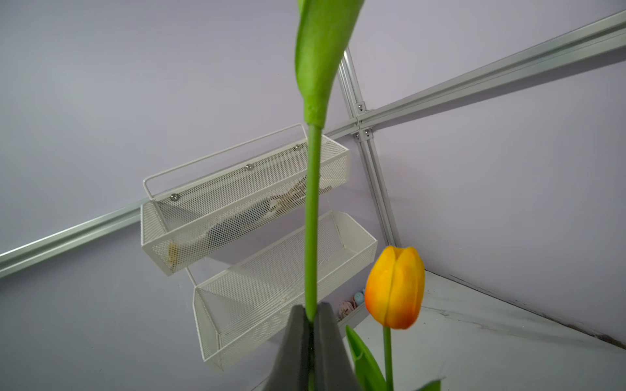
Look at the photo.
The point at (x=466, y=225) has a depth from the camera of 44 centimeters.
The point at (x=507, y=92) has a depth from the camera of 31 centimeters.
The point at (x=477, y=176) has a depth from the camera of 38 centimeters.
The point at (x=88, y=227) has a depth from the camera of 35 centimeters.
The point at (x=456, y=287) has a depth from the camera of 48 centimeters.
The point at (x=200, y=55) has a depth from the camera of 42 centimeters.
